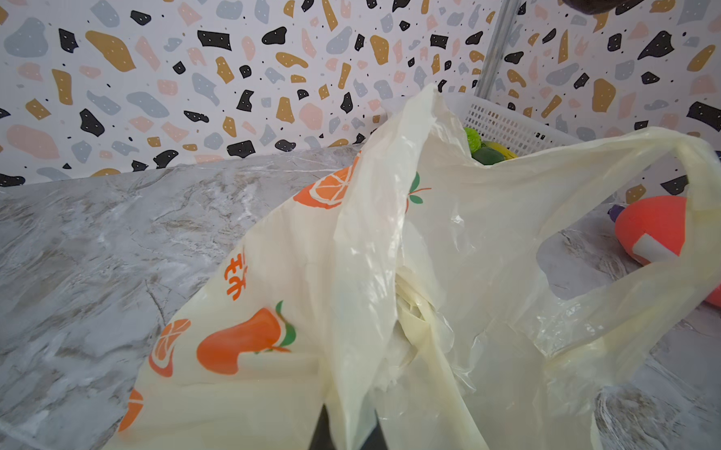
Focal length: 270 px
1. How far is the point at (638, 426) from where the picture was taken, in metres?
0.268
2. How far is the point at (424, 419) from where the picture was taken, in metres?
0.247
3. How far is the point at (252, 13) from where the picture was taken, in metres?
0.502
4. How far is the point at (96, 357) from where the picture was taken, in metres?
0.262
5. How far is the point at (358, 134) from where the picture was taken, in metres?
0.728
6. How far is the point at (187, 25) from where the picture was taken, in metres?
0.470
